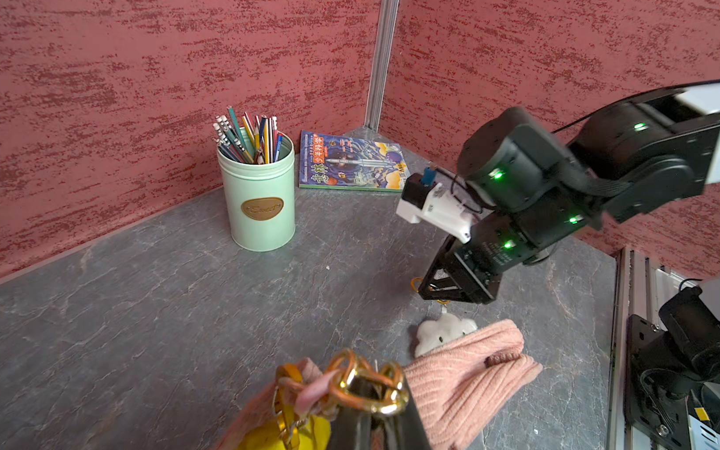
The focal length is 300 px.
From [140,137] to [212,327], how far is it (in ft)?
0.99

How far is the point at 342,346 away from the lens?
40.5 cm

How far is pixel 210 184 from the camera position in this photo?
0.61 m

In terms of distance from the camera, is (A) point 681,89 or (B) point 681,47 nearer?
(A) point 681,89

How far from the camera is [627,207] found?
0.708 feet

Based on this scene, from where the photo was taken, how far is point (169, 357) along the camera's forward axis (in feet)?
1.22

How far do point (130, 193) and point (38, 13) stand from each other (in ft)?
0.79

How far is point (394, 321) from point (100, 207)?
48.4cm

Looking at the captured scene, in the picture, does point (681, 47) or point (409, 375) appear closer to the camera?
point (409, 375)

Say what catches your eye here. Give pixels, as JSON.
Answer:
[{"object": "gold rings", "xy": [366, 389]}]

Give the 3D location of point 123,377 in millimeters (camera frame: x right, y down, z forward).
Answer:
(-261, 157, 352)

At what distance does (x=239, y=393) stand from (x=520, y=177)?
36.4 centimetres

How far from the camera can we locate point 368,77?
0.84 metres

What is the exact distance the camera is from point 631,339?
17.96 inches

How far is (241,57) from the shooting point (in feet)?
1.76

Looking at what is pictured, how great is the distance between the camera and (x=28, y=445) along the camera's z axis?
304 mm

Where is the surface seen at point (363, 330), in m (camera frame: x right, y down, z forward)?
(0.006, 0.139, 0.425)
